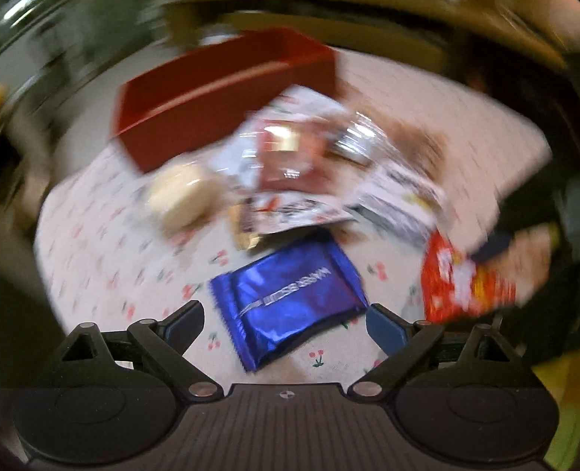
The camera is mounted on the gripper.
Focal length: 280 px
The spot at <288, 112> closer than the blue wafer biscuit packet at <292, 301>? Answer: no
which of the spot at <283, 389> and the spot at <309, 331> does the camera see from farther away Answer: the spot at <309, 331>
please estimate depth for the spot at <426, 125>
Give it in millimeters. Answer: 304 mm
